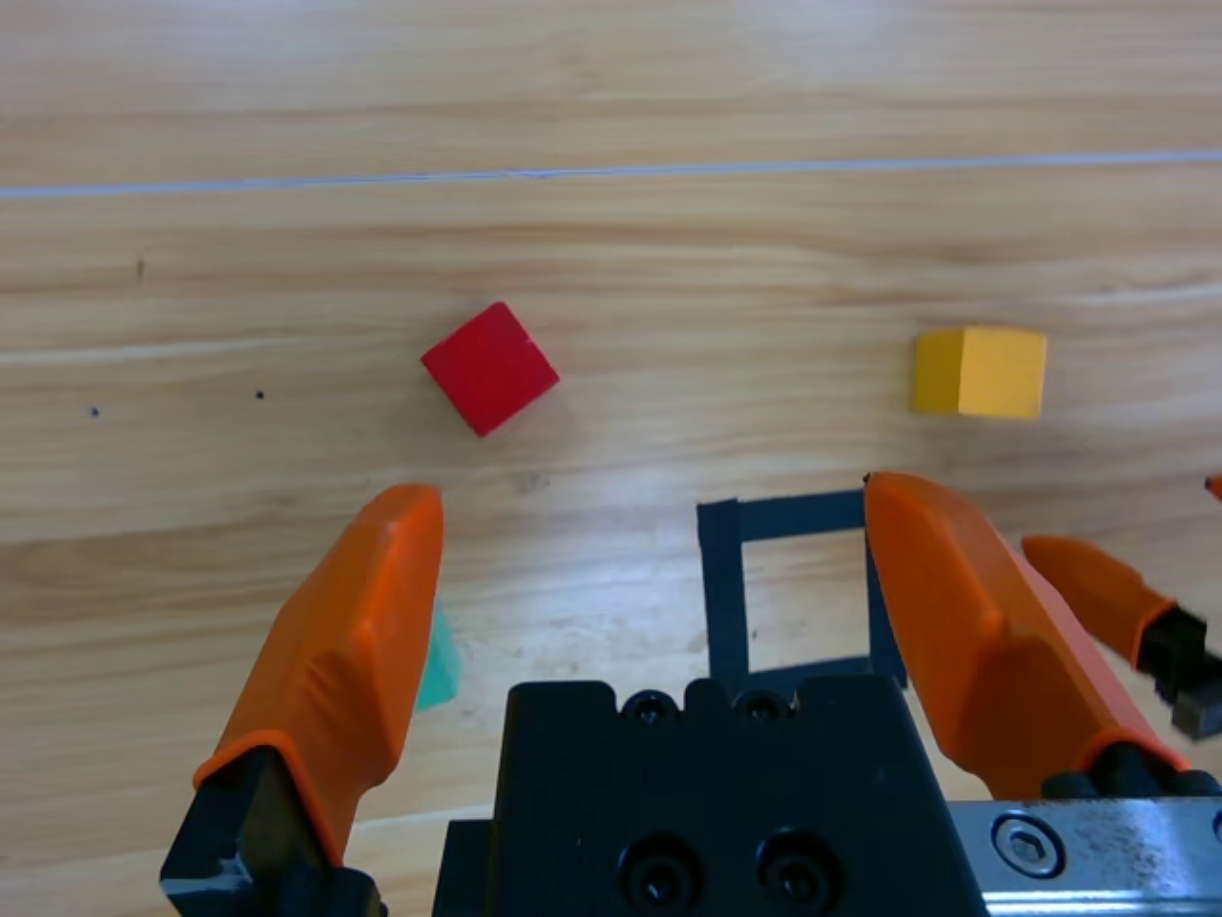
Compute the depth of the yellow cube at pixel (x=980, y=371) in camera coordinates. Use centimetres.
32.6 cm
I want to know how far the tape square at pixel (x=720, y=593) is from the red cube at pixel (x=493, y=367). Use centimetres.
15.2 cm
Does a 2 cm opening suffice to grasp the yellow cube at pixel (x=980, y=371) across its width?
no
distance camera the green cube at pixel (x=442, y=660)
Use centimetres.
30.3 cm
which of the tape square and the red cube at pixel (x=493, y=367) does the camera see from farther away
the tape square
